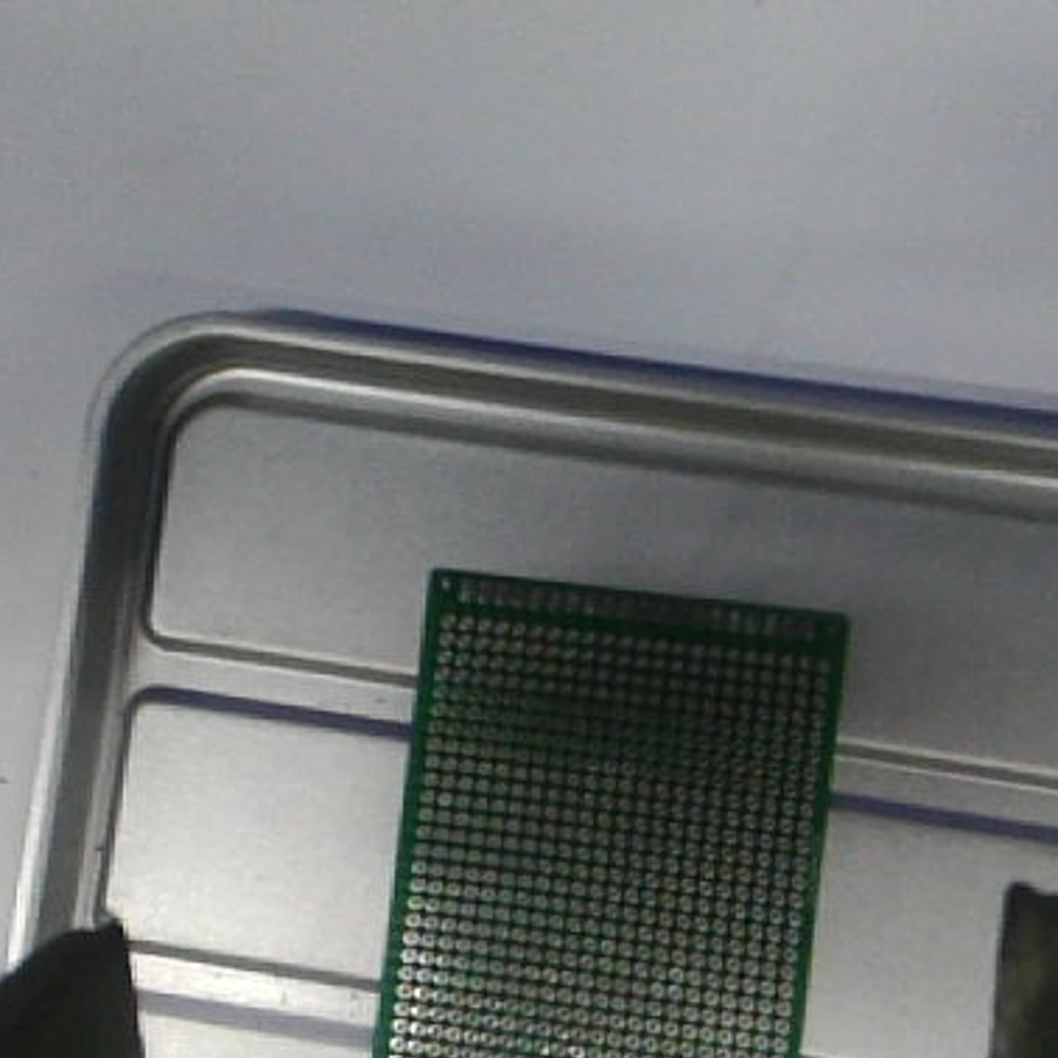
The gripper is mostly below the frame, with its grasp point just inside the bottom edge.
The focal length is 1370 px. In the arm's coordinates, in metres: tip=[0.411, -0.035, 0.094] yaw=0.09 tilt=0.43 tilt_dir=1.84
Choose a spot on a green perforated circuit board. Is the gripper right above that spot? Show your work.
Green perforated circuit board: pixel (594, 978)
Going straight down, the gripper lands at: (615, 897)
Offset right in the picture ≈ -0.003 m
Offset up in the picture ≈ -0.012 m
Picture right, in the arm's axes = (cos(yaw), sin(yaw)) = (cos(0.09), sin(0.09)) = (0.996, 0.090)
Picture up, in the arm's axes = (-sin(yaw), cos(yaw)) = (-0.090, 0.996)
Move = offset right × picture right + offset up × picture up = -0.003 × (0.996, 0.090) + (-0.012) × (-0.090, 0.996) = (-0.002, -0.012) m
Target = tip + move = (0.411, -0.035) + (-0.002, -0.012) = (0.409, -0.047) m
Length of the move = √((-0.002)² + (-0.012)²) = 0.012 m
Lined up (within 0.02 m)? 0.012 < 0.02, so yes
